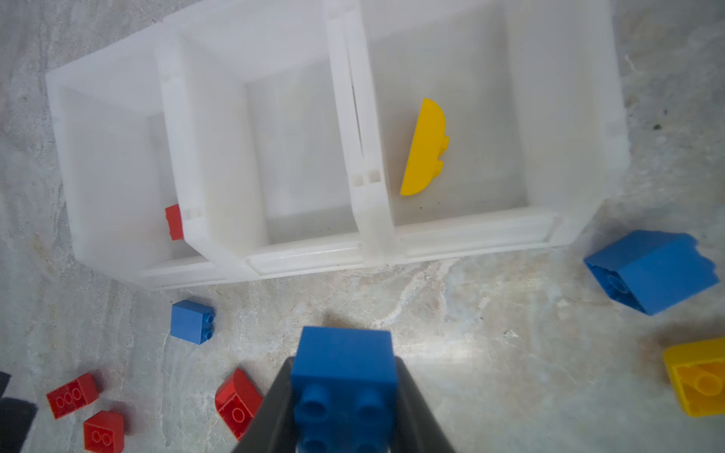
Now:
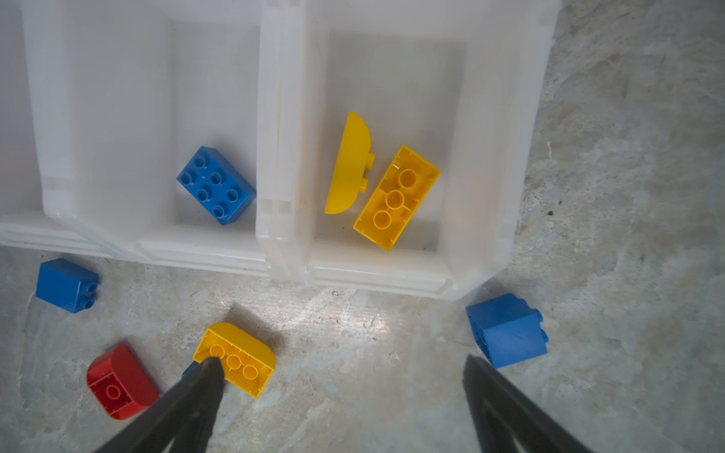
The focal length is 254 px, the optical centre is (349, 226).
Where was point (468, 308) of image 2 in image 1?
[587, 259]
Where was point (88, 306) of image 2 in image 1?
[209, 337]
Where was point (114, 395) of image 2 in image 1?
[240, 418]
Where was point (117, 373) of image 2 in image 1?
[240, 394]
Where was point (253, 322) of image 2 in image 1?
[351, 325]
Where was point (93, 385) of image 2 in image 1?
[221, 410]
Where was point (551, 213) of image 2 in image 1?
[658, 127]
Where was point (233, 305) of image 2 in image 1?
[330, 311]
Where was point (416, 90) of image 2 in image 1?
[463, 59]
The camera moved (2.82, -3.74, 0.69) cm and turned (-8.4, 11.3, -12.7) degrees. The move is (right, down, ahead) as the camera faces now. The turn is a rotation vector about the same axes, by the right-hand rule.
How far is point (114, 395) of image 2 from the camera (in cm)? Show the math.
Match in image 1: (240, 418)
Lens distortion: small, but non-square pixels can throw off triangulation
Depth by eye: about 22.8 cm
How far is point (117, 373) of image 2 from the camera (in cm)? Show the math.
Match in image 1: (240, 394)
Lens distortion: small, but non-square pixels can throw off triangulation
Depth by eye: about 22.4 cm
